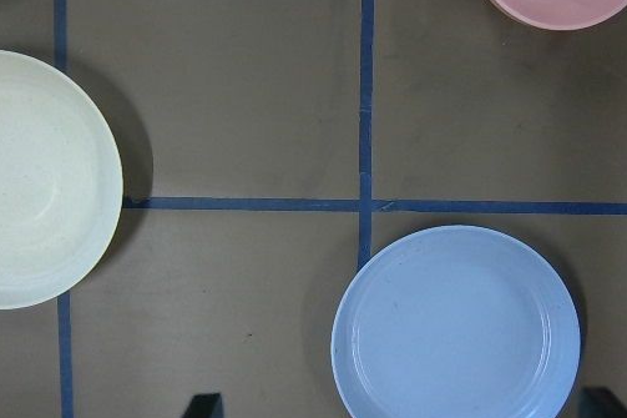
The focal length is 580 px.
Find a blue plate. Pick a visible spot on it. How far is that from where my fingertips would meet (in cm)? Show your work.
Where the fingertips would meet: pixel (397, 407), depth ≈ 16.0 cm
Blue plate: pixel (458, 338), depth ≈ 48.6 cm
Ahead = object depth - fingertip depth = 48.6 - 16.0 = 32.6 cm
Right of the fingertips ≈ 7.3 cm
Down from the fingertips ≈ 6.5 cm
Straight-line distance = sqrt(ahead^2 + right^2 + down^2) = sqrt(32.6^2 + 7.3^2 + 6.5^2) = 34.0 cm
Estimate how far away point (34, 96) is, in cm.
45.3
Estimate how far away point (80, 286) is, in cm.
47.9
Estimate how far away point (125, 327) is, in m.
0.483
